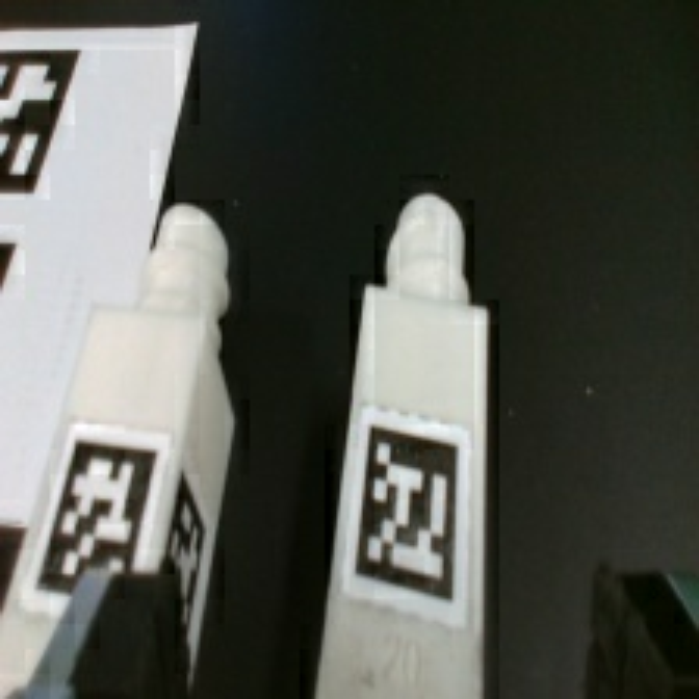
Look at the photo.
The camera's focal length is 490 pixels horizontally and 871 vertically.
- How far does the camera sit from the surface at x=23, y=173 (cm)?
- 18.7 cm from the camera.
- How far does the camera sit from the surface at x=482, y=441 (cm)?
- 10.8 cm from the camera.
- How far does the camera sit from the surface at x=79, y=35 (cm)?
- 21.4 cm from the camera.
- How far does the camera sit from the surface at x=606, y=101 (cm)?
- 19.0 cm from the camera.
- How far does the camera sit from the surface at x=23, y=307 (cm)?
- 16.5 cm from the camera.
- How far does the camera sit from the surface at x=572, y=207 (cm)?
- 17.2 cm from the camera.
